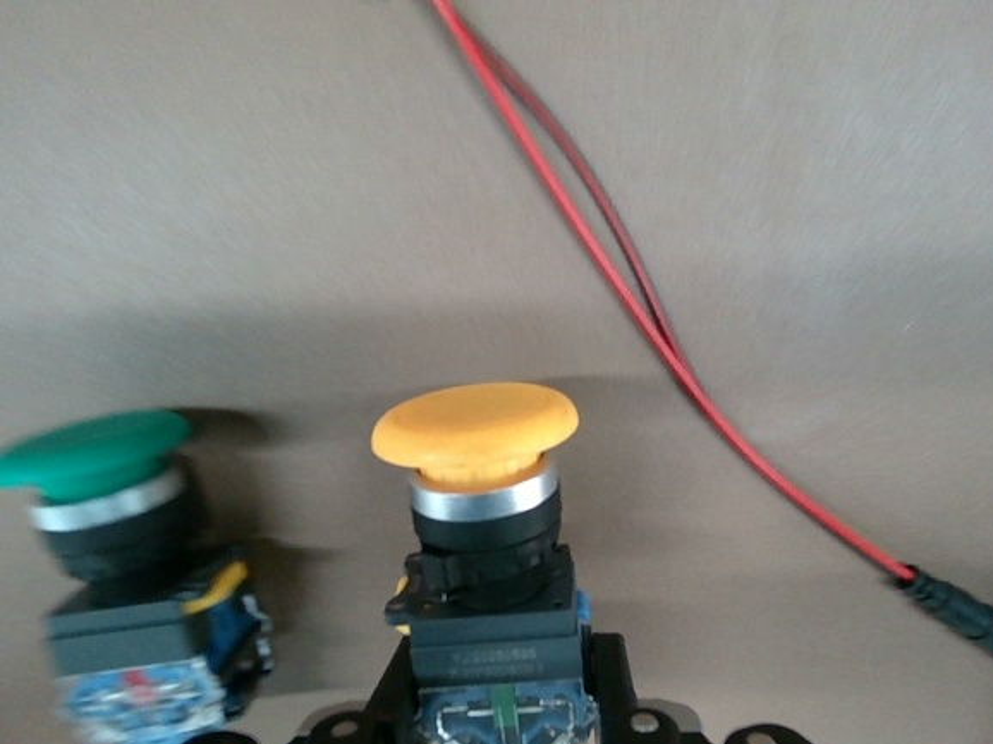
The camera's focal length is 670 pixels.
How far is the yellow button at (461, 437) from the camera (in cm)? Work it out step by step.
True size ≈ 3.7 cm
Endpoints: (373, 437), (567, 437)
Apparent size = 567 - 373 = 194 px
Depth = focal length * true size / apparent size = 670 * 3.7 / 194 = 12.8 cm
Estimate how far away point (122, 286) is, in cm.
15.7
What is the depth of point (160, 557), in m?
0.151
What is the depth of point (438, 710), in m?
0.130
